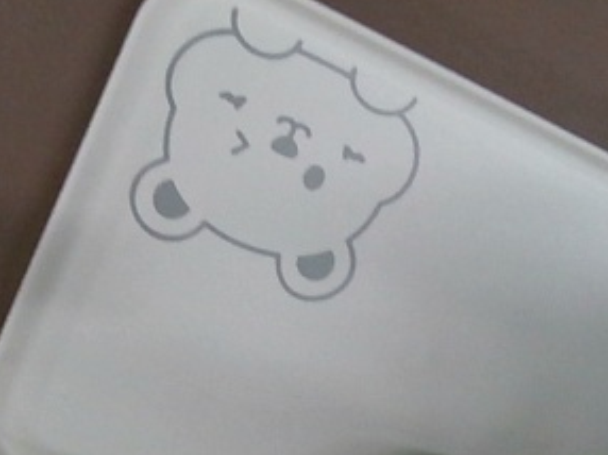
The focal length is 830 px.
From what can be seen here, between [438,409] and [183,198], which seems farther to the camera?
[438,409]

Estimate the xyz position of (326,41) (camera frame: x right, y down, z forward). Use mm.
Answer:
(8, -69, 313)

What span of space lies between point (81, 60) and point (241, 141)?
6.6cm

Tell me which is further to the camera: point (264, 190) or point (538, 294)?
point (538, 294)

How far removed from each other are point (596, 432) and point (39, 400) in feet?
0.781

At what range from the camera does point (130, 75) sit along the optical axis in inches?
11.84

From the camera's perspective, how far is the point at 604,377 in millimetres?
360

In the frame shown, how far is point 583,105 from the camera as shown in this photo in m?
0.338

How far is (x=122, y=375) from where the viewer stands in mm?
322

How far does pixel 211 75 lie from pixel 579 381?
202 mm

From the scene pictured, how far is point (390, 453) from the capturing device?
1.144ft

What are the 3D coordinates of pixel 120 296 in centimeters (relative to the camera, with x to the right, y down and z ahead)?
(-7.2, 2.7, 31.6)

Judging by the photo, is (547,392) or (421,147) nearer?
(421,147)

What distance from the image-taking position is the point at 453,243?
13.25 inches

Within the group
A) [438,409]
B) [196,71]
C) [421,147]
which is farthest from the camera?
[438,409]

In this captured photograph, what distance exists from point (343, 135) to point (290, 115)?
2.2cm

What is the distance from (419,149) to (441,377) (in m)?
0.096

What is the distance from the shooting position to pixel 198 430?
332 millimetres

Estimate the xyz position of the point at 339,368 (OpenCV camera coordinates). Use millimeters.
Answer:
(14, 58, 338)

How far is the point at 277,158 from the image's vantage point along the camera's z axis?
0.318 meters

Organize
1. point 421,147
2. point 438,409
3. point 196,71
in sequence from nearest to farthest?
point 196,71, point 421,147, point 438,409

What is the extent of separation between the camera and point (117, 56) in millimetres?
304

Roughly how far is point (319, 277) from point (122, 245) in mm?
79
